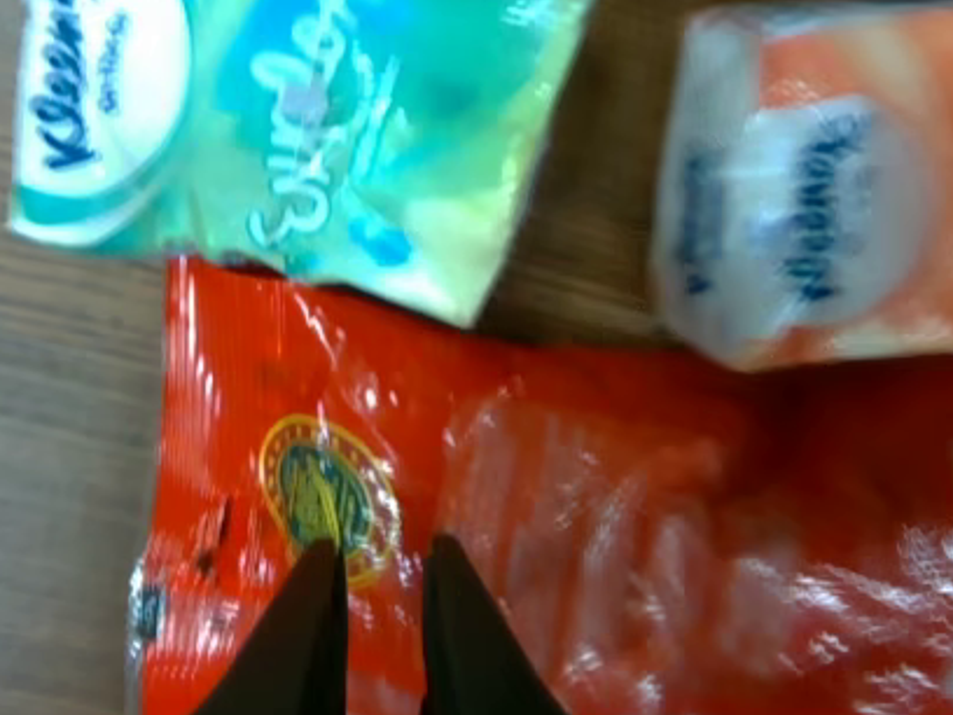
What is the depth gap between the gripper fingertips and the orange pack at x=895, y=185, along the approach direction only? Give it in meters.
I'd say 0.038 m.
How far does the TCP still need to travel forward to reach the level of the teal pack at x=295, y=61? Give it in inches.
Approximately 1.6 in.
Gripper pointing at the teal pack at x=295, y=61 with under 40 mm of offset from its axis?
Nope.
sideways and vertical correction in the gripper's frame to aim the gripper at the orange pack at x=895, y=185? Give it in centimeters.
Shift 7.6 cm to the right and 3.9 cm up.
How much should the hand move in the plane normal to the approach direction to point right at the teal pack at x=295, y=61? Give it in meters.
Aligning the claw with the teal pack at x=295, y=61 in the gripper's frame takes 0.012 m to the left and 0.056 m up.
